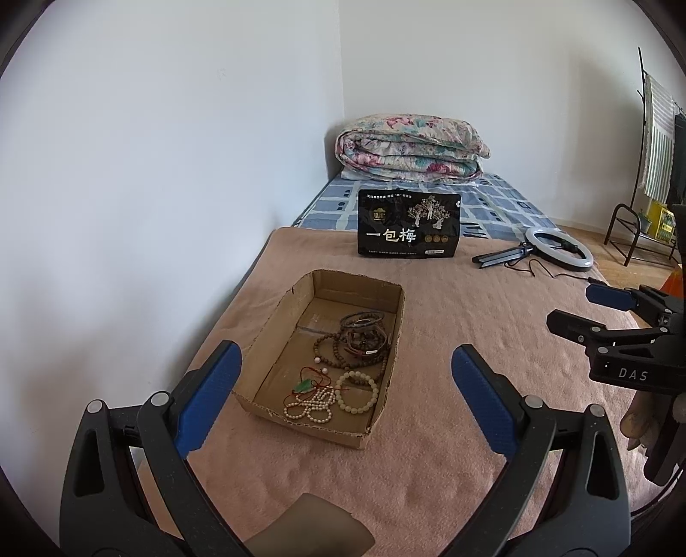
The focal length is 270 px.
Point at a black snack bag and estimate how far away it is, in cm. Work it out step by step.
Location: (408, 225)
Opposite edges: (408, 258), (409, 190)
Span in pixels = √((409 - 408)² + (258 - 190)²) = 68 px
Physical span ≈ 15.0 cm
Depth = focal length · physical span / span in pixels = 270 · 15.0 / 68 = 59.6 cm
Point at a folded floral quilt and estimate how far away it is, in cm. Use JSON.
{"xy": [412, 148], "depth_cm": 108.9}
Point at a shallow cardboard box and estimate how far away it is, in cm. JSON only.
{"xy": [388, 377], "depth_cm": 27.7}
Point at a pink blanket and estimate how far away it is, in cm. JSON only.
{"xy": [429, 309], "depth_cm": 45.0}
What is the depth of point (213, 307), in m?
0.449
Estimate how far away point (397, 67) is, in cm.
122.5
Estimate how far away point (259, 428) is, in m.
0.277
